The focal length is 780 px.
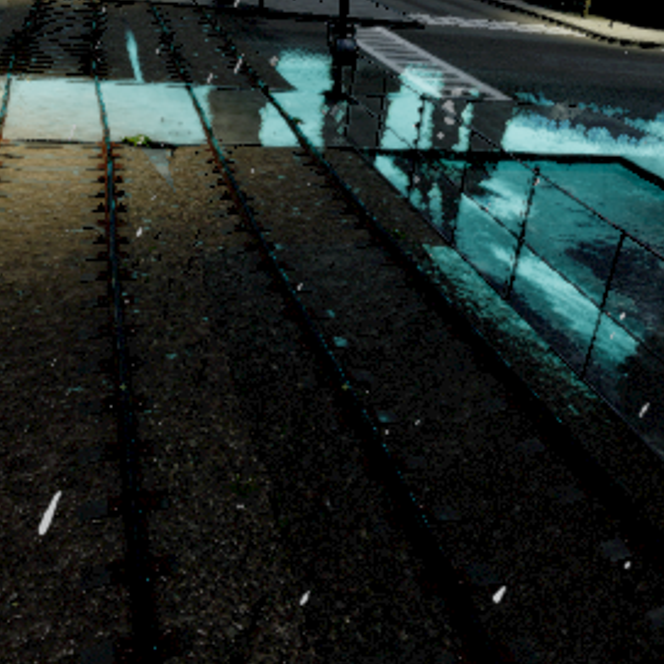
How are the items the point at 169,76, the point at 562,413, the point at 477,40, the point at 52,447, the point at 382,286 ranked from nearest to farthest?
the point at 52,447
the point at 562,413
the point at 382,286
the point at 169,76
the point at 477,40

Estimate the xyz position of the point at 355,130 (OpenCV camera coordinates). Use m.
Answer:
(0.58, -5.01, 18.83)

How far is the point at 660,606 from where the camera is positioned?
6797 millimetres

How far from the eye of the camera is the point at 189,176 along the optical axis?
14.9 metres

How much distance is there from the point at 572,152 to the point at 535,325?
31.7 feet

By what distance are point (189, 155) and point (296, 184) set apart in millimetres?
2627

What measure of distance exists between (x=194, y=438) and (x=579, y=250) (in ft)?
31.3

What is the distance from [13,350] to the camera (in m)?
9.07

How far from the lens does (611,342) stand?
11.3 meters

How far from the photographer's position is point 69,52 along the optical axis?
23.6 metres

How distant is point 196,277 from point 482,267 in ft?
15.5

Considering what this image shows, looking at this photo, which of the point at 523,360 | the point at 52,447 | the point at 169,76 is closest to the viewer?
the point at 52,447

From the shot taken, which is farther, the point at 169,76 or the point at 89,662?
the point at 169,76

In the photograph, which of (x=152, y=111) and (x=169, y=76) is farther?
(x=169, y=76)

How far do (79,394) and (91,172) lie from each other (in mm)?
7279

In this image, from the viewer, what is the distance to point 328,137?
18.0 m

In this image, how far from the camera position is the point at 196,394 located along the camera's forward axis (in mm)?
8790

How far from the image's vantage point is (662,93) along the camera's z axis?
2931 centimetres

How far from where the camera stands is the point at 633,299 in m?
13.2

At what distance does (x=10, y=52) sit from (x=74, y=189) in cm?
1142

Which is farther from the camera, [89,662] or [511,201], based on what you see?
[511,201]

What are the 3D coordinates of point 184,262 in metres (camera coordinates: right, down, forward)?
(-2.20, -1.08, 11.67)

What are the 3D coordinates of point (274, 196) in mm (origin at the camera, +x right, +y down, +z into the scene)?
(-1053, -2550, 14285)
